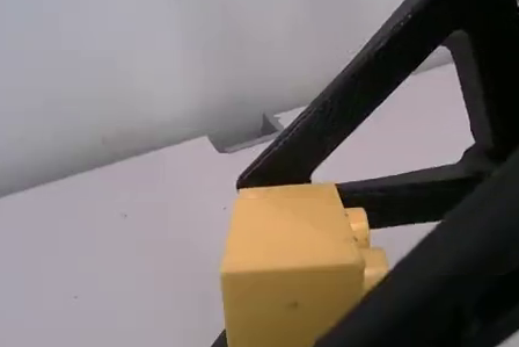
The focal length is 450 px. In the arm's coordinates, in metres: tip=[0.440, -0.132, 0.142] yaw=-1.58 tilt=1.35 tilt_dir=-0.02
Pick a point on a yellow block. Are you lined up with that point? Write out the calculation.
Yellow block: at (292, 313)
Going straight down, the gripper lands at: (314, 330)
Offset right in the picture ≈ -0.005 m
Offset up in the picture ≈ -0.015 m (measured parallel to the ground, though from here the point appears above the landing spot)
Picture right, in the arm's axes = (cos(yaw), sin(yaw)) = (cos(-1.58), sin(-1.58)) = (-0.009, -1.000)
Picture up, in the arm's axes = (-sin(yaw), cos(yaw)) = (1.000, -0.009)
Move = offset right × picture right + offset up × picture up = -0.005 × (-0.009, -1.000) + (-0.015) × (1.000, -0.009) = (-0.015, 0.005) m
Target = tip + move = (0.440, -0.132) + (-0.015, 0.005) = (0.425, -0.127) m
Length of the move = √((-0.015)² + 0.005²) = 0.016 m
Lined up (within 0.02 m)? 0.016 < 0.02, so yes
